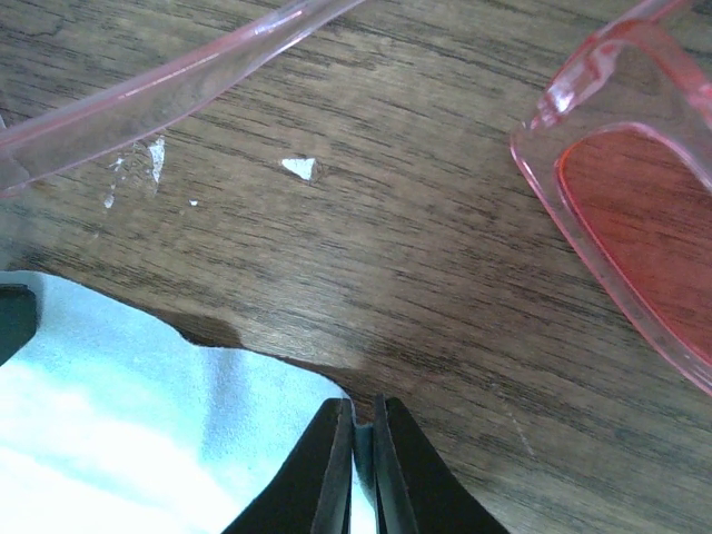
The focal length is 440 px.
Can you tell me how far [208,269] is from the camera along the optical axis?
0.351 ft

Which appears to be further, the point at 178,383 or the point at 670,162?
the point at 178,383

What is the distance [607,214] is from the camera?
0.09m

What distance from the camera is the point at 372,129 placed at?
97 mm

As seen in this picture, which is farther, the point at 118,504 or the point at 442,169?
the point at 118,504

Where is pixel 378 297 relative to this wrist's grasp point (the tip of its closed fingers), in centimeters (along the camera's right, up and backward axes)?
(0.4, 2.7, -0.5)

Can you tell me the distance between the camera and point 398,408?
3.34 inches

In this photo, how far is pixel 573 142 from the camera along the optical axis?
0.09 metres

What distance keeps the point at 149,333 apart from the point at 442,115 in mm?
89

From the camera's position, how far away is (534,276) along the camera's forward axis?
9.4cm

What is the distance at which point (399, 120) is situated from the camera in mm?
96

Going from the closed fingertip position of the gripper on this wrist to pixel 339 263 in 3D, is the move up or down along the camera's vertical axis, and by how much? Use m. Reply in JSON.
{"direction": "up", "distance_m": 0.035}

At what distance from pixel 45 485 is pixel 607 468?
14.6cm

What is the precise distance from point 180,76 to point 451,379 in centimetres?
9.6

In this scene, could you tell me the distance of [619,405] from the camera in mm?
94

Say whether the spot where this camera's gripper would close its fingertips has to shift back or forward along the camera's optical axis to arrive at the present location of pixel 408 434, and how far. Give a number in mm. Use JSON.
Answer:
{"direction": "back", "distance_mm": 21}

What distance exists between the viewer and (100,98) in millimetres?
107

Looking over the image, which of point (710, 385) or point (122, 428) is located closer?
point (710, 385)

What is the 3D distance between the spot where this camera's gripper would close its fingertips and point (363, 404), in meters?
0.008

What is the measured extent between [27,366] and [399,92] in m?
0.12

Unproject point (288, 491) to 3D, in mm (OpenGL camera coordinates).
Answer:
(-9, -30, -58)

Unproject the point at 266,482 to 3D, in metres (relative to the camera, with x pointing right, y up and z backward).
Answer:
(-0.022, -0.053, -0.107)

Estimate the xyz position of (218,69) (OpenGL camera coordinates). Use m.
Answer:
(-0.032, 0.047, -0.102)

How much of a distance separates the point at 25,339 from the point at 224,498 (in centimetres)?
6.7

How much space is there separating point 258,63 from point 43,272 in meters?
0.08
